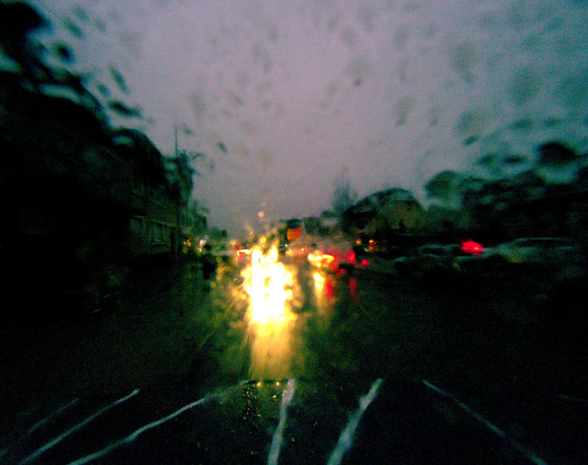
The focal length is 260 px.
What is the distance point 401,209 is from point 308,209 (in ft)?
61.4

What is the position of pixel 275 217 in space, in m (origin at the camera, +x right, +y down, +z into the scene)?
(-2.76, -2.14, 38.60)

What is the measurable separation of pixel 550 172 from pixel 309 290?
36501 mm

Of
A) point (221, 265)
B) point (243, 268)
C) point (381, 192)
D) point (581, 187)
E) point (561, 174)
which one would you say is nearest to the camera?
point (221, 265)

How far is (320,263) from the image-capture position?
1505 cm

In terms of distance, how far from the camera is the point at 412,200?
1868 inches

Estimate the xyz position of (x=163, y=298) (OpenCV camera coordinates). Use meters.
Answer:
(-4.13, 2.11, 8.09)

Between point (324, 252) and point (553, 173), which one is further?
point (553, 173)

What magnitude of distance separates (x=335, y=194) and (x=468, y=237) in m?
16.1

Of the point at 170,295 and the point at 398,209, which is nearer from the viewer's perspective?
the point at 170,295

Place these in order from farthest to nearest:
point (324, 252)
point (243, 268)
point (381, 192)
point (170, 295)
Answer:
1. point (381, 192)
2. point (243, 268)
3. point (324, 252)
4. point (170, 295)

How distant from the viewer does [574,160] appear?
28.7 m

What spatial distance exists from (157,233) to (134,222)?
16.9ft

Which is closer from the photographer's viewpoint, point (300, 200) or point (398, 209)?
point (300, 200)

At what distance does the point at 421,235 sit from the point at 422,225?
20.7 feet

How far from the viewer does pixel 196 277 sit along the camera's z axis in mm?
11572

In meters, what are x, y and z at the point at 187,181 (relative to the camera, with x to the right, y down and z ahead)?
(-2.49, -1.16, 6.11)

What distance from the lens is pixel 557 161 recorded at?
101 ft

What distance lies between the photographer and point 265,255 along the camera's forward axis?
68.3 feet

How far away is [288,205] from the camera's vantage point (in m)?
38.6

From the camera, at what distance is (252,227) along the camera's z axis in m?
74.0

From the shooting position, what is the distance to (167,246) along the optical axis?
2161cm

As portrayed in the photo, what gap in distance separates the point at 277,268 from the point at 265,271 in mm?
986
